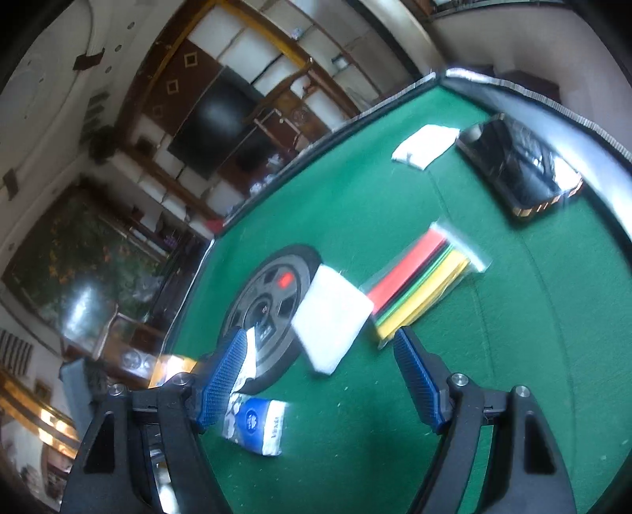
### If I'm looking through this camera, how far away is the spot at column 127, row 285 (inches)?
96.3 in.

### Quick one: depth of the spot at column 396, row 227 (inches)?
10.2 in.

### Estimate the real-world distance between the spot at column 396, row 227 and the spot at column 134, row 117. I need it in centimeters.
328.5 cm.

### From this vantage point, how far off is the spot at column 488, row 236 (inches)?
6.7 in.

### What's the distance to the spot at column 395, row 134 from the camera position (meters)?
0.381 m.

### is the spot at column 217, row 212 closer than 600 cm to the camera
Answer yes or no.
Yes.

